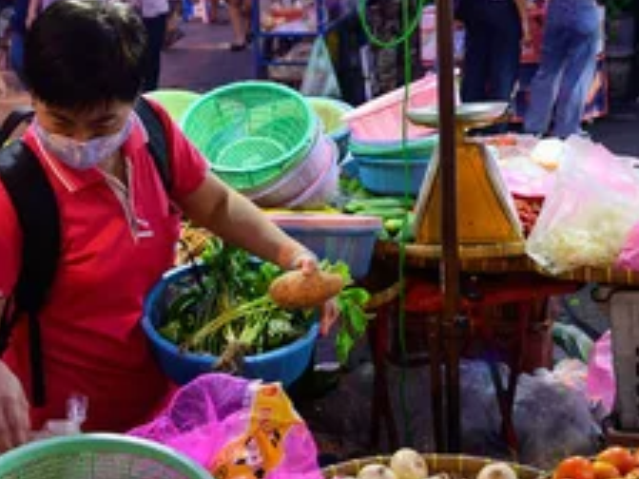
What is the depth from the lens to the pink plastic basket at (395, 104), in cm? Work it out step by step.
Opposite edges: (349, 135), (437, 96)
Real span parallel to the image plane ≈ 38.2 cm
Span in pixels = √((437 − 349)² + (135 − 96)²) = 96 px
Focal length ≈ 1150 px
Distance from the camera = focal length × real span / span in pixels = 1150 × 38.2 / 96 = 457.6 cm
